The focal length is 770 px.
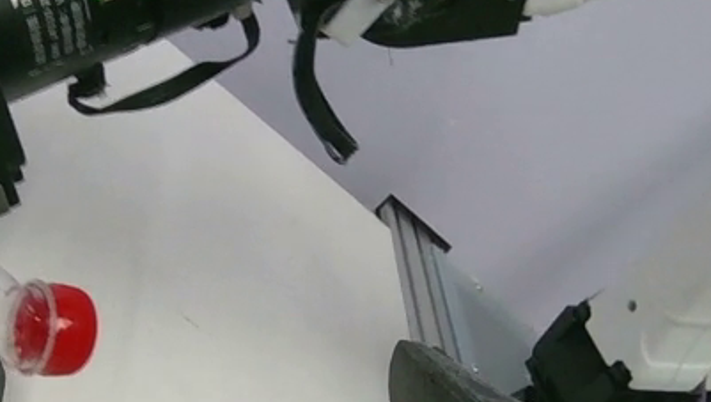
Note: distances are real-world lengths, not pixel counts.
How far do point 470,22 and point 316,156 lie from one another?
0.484m

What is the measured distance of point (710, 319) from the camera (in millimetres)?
511

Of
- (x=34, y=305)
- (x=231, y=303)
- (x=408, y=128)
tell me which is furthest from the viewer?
(x=408, y=128)

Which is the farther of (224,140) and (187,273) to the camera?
(224,140)

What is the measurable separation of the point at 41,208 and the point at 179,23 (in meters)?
0.181

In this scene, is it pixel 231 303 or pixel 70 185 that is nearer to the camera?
pixel 70 185

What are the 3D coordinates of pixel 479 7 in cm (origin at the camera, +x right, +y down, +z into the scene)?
(3.8, -6.1, 26.1)

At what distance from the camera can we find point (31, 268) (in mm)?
331

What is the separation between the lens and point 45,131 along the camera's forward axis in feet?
1.336

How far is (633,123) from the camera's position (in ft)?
2.559

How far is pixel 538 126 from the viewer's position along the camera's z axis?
0.773 m

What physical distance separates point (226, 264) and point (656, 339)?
0.277 meters

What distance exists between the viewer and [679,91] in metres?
0.767

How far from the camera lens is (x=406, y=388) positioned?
5.30 inches

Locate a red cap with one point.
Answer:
(54,330)

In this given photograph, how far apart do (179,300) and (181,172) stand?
0.120m

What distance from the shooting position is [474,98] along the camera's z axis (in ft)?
2.452

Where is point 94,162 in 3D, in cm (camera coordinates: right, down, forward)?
(-14.9, -2.3, 42.6)
